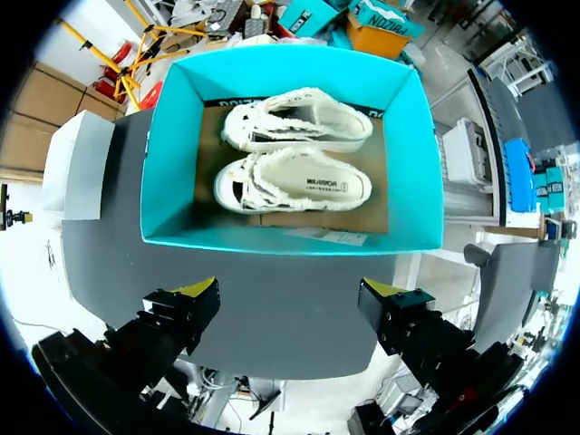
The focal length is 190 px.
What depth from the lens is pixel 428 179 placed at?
22.4cm

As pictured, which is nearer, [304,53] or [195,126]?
[304,53]

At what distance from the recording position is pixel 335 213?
342 millimetres

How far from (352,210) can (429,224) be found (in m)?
0.147

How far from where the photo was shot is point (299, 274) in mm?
352

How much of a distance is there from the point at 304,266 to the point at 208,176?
0.827 ft

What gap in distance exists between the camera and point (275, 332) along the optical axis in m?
0.352

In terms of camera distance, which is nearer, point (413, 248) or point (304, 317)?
point (413, 248)

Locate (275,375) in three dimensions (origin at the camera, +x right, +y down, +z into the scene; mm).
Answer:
(-38, 403, 352)

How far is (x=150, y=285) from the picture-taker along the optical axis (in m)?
0.349

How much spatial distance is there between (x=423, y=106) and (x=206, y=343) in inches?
25.24

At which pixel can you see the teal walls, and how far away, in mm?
(167, 154), 237 mm

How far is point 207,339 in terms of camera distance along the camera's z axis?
350mm

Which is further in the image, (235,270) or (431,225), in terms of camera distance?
(235,270)

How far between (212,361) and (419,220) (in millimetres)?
548

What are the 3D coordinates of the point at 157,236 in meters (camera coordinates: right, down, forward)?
(-0.178, 0.030, 0.211)

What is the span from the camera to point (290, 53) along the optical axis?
8.19 inches

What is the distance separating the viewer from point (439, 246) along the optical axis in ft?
0.658
